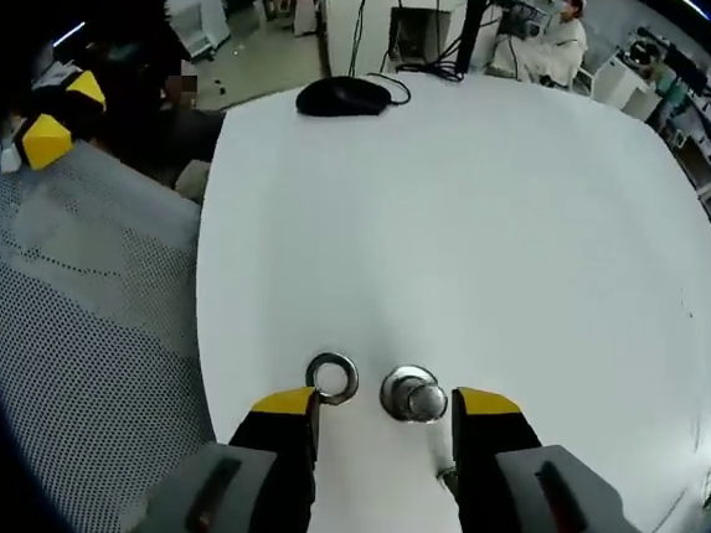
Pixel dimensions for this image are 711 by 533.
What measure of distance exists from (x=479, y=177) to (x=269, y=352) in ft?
0.790

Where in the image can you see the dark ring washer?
(331,377)

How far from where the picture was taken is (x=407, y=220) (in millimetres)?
210

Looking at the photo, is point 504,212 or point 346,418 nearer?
point 346,418

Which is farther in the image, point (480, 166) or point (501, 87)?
point (501, 87)

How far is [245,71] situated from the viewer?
81.28 inches

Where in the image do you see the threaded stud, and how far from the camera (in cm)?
(412, 394), 9.9 cm

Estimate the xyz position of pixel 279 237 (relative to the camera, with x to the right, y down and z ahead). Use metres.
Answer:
(-0.063, -0.025, 0.212)

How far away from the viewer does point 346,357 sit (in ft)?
0.556

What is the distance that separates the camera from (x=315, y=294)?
0.190 meters

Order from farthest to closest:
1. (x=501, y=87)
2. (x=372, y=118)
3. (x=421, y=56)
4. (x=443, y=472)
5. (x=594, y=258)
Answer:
(x=421, y=56) > (x=501, y=87) > (x=372, y=118) > (x=594, y=258) > (x=443, y=472)

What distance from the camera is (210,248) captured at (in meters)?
0.215

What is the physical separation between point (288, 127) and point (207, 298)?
21.1cm

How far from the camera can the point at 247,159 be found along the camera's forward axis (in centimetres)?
25.7

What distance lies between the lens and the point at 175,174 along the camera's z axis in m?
0.791

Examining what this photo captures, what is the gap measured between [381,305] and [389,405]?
70mm

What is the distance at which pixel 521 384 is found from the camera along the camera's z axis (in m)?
0.151

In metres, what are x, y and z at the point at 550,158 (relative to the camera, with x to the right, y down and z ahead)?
(0.238, -0.140, 0.239)

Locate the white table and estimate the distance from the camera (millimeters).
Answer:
(483, 228), 203 millimeters

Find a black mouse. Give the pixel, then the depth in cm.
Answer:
(344, 97), 25.4 cm

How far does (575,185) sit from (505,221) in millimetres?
142

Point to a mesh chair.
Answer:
[86, 326]
